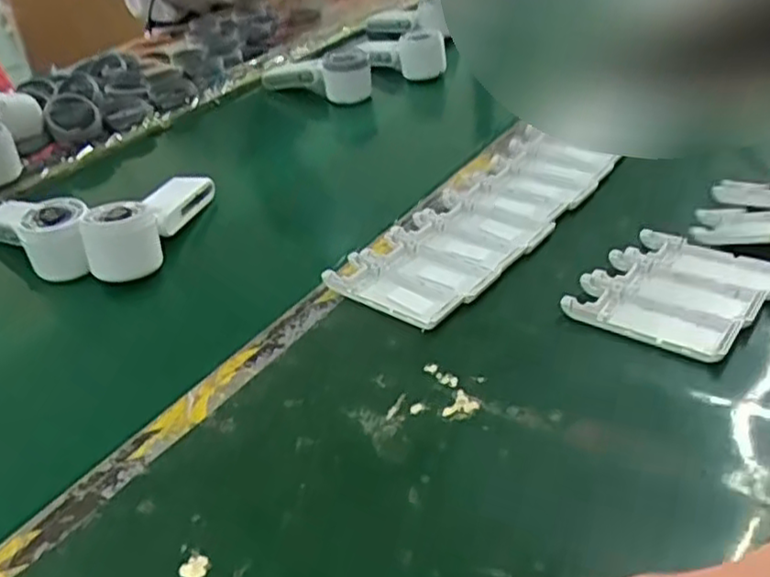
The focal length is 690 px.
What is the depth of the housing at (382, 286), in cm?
50.3
